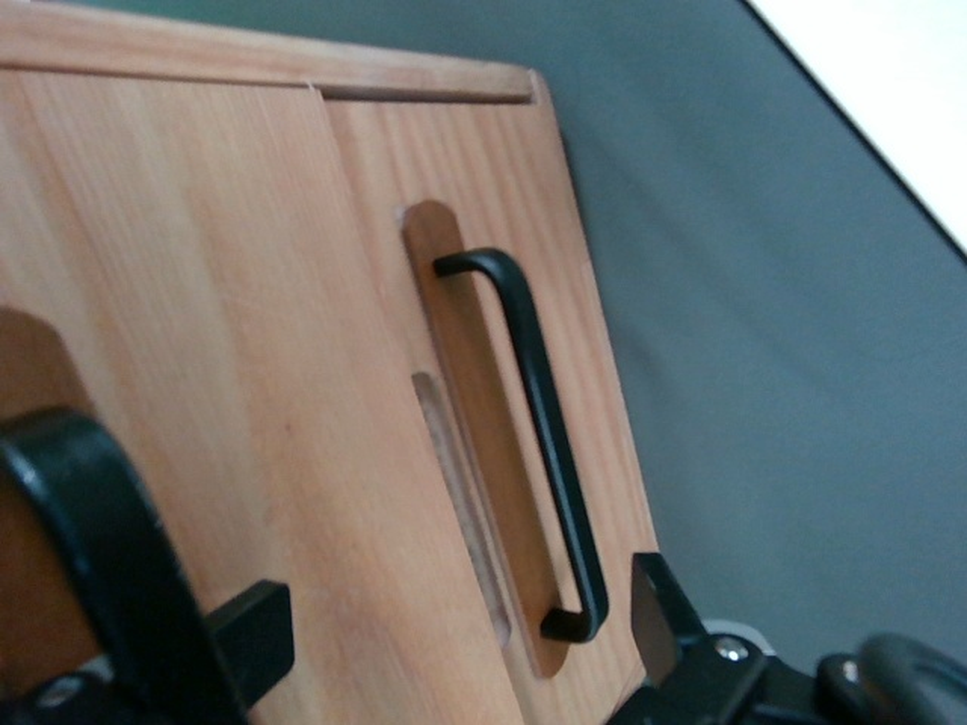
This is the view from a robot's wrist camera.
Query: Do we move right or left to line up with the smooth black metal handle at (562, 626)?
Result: Pretty sure it's right.
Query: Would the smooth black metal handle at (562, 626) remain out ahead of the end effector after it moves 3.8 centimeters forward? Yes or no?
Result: Yes
